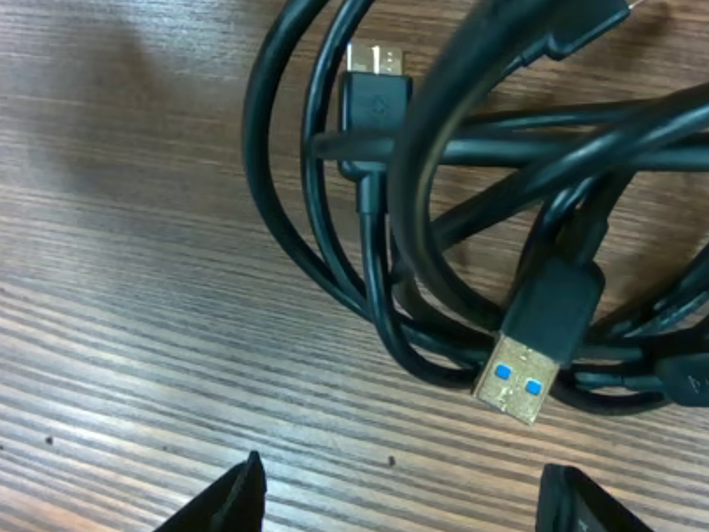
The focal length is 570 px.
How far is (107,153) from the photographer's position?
0.719 ft

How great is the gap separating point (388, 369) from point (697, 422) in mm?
99

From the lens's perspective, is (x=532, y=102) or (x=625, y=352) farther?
(x=532, y=102)

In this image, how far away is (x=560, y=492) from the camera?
0.276ft

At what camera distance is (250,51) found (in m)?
0.20

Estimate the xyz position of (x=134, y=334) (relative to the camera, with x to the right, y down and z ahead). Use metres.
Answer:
(-0.084, 0.027, 0.228)

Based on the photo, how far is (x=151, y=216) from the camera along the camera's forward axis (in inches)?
8.55

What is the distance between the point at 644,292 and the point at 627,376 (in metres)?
0.05

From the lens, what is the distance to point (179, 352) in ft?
0.73

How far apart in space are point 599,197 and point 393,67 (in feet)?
0.16

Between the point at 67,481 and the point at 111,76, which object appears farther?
the point at 67,481

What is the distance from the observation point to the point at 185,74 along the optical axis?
0.670 ft

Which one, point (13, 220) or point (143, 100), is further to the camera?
point (13, 220)

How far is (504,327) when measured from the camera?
9.8cm

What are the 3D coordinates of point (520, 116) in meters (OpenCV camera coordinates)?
(0.049, -0.044, 0.164)

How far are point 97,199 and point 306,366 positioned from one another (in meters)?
0.10

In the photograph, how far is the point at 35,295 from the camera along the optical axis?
0.790 feet

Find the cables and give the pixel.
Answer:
(644, 144)
